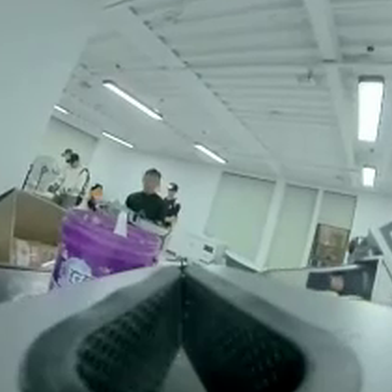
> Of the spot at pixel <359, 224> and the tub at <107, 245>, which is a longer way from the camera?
spot at pixel <359, 224>
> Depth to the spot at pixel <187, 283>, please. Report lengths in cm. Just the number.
11.0
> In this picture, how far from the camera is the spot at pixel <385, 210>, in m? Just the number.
4.250
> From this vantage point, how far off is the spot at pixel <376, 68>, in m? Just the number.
1.743
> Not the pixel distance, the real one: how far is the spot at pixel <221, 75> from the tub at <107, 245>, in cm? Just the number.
293.2
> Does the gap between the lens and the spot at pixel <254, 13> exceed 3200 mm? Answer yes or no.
no
